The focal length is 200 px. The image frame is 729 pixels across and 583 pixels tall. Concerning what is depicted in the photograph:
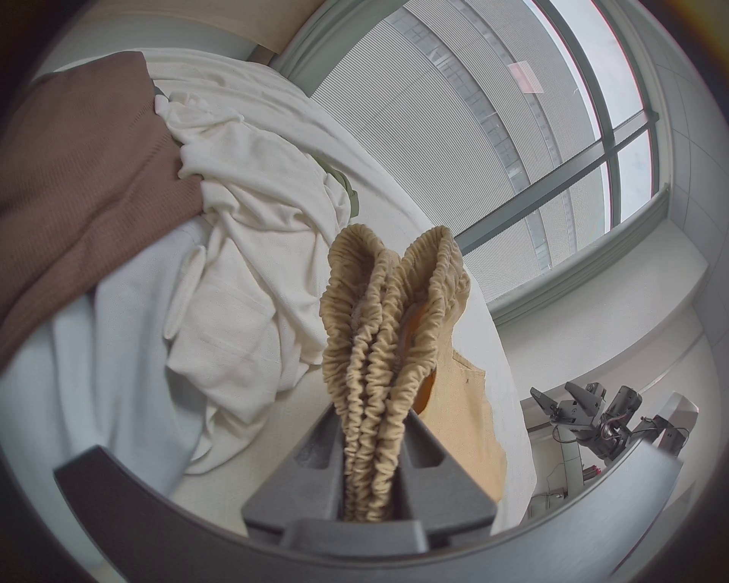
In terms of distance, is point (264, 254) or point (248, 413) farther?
point (264, 254)

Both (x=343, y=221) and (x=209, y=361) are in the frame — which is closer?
(x=209, y=361)

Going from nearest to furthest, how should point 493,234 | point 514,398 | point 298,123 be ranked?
point 298,123 < point 514,398 < point 493,234

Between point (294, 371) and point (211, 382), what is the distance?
5.6 centimetres

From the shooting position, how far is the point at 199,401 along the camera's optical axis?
0.068 m

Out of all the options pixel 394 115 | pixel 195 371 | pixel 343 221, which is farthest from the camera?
pixel 394 115

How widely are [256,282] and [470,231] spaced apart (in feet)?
4.963

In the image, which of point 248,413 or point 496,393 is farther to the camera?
point 496,393

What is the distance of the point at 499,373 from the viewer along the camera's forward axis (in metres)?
0.600

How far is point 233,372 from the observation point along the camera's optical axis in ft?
0.258

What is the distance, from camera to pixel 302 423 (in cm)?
11.4

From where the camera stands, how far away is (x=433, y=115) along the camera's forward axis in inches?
31.14

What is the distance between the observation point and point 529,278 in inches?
55.86

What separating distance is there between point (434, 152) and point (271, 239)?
1.214 metres

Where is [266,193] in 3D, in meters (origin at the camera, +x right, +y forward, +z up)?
(-0.066, 0.117, 0.067)

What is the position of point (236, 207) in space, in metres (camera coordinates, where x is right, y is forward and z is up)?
(-0.078, 0.101, 0.051)

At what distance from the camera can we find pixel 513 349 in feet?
5.262

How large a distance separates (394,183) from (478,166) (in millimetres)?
606

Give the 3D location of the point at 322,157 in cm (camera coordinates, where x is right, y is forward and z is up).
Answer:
(-8.2, 33.8, 26.6)

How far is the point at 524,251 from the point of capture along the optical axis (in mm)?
1257

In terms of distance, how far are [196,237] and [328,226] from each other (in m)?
0.102

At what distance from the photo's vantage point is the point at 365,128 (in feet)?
2.813

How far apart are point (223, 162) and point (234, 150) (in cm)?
2.5
